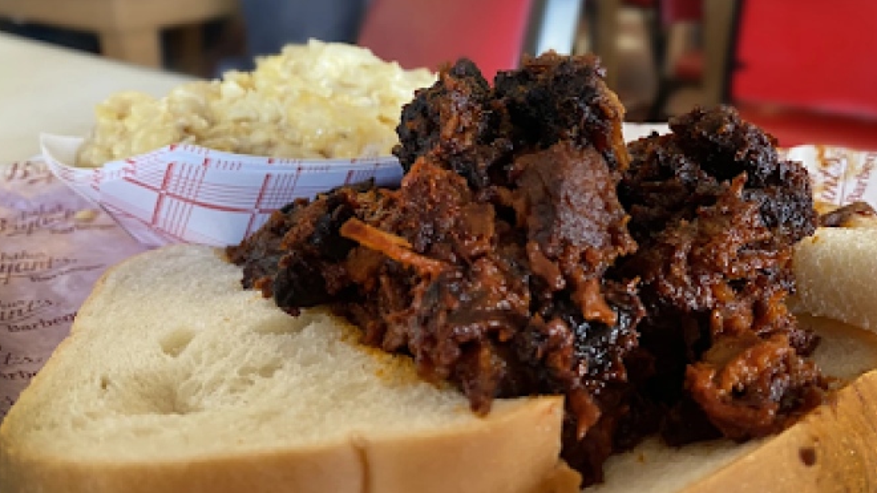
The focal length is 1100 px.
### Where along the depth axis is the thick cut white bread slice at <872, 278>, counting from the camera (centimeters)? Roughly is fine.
29 centimetres

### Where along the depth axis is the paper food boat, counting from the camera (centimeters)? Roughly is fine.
33 centimetres

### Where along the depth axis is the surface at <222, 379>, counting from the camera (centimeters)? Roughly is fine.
29 centimetres

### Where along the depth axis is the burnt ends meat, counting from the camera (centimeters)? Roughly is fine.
27 centimetres

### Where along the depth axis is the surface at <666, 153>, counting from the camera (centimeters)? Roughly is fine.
30 centimetres

